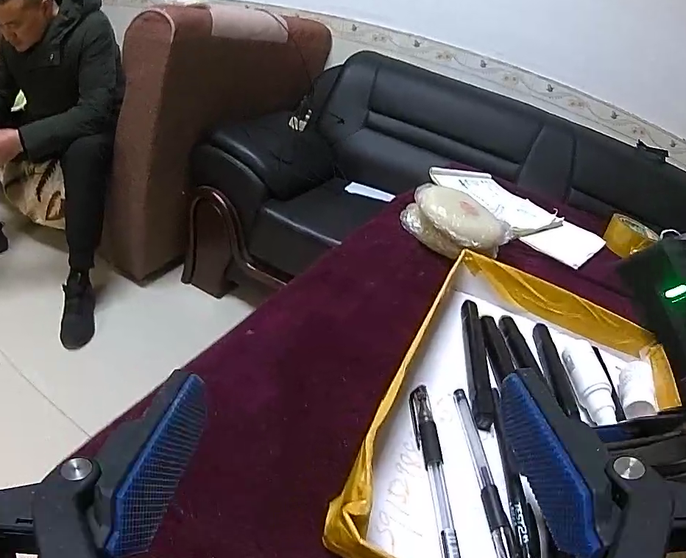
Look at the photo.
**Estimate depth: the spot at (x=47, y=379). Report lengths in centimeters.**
104.4 centimeters.

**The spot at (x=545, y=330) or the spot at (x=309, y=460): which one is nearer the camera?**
The spot at (x=309, y=460).

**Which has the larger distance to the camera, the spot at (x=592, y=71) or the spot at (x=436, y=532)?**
The spot at (x=592, y=71).

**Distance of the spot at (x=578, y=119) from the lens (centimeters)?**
158.1 centimeters.

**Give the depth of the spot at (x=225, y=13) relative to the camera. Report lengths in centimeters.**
118.2 centimeters.

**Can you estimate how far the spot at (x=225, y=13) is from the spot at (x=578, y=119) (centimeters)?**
138.4 centimeters.

